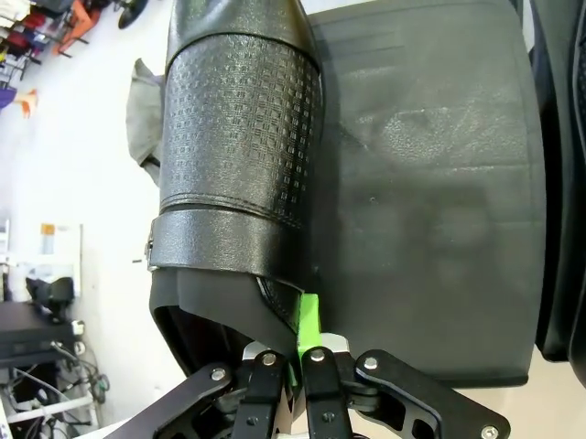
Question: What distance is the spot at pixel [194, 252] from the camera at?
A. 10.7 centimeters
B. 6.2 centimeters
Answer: A.

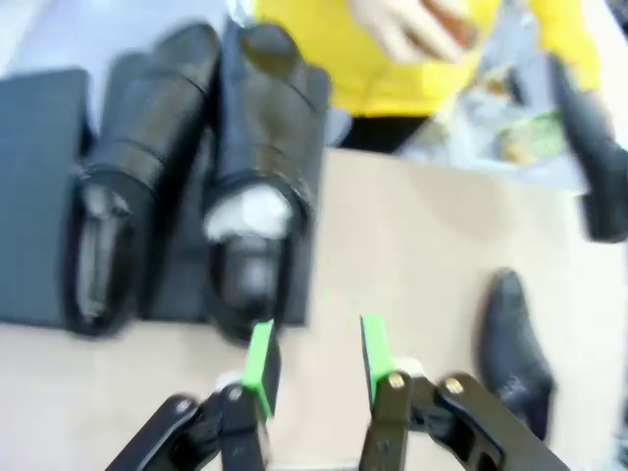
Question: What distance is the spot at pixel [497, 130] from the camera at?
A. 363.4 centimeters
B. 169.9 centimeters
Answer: B.

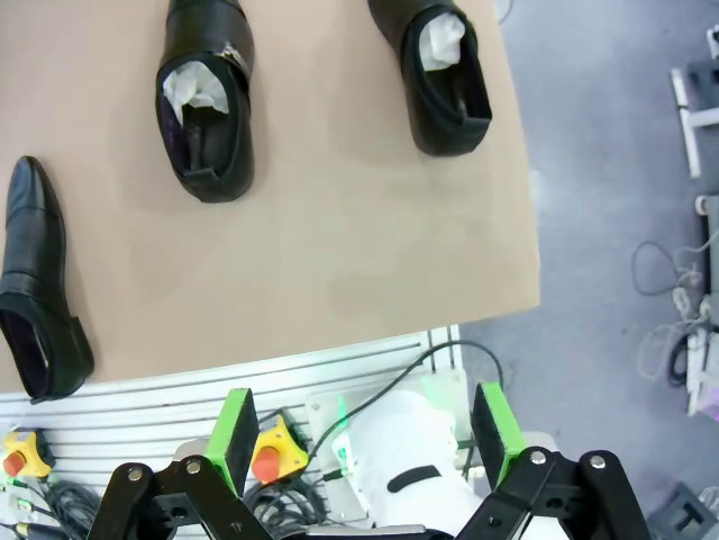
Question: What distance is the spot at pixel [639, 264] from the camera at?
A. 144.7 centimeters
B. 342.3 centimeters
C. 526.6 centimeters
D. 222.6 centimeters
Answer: A.

